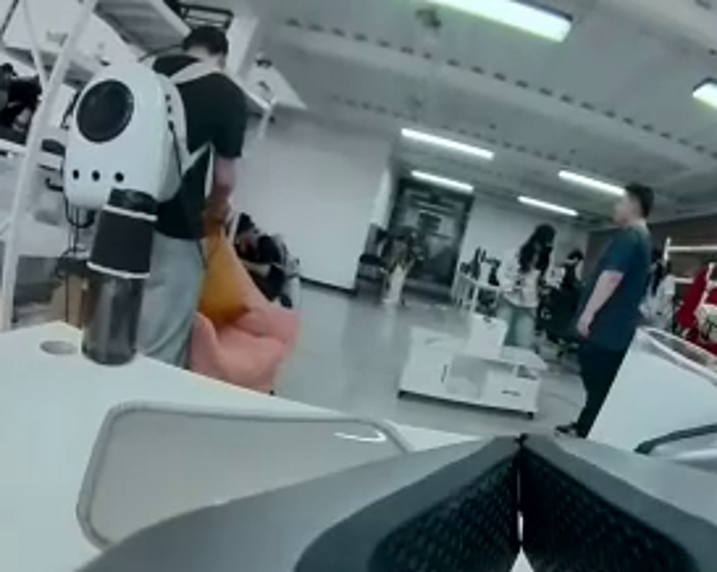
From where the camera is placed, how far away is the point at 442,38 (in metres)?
3.165

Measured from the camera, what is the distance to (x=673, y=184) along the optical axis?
3.686 metres

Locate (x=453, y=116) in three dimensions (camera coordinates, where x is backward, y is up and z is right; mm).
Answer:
(-4639, 2128, 1081)

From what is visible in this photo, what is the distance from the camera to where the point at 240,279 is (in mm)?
2154

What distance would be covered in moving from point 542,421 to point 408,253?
2916 mm

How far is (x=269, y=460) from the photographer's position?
477mm

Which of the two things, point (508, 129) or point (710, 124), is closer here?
point (710, 124)

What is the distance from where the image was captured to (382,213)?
5293 millimetres

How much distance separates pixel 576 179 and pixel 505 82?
5.391 feet

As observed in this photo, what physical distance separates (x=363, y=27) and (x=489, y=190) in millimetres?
2465

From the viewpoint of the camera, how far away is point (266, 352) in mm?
1871

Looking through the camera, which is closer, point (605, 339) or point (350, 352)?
point (605, 339)

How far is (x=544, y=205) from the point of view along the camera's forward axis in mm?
4563

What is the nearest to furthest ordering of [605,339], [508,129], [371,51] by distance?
[605,339] → [371,51] → [508,129]

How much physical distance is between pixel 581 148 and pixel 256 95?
3.601 metres

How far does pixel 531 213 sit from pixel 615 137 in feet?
4.956

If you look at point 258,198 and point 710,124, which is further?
point 258,198

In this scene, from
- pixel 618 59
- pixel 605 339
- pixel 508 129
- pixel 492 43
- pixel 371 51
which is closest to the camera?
pixel 605 339

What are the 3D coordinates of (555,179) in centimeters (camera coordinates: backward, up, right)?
(-442.6, 133.9, 239.9)

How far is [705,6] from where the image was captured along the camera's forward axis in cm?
137.9

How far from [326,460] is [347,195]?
5263 mm

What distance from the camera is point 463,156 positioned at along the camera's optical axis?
482.1 centimetres

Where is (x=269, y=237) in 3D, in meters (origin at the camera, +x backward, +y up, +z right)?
(-3.965, 0.447, -0.852)
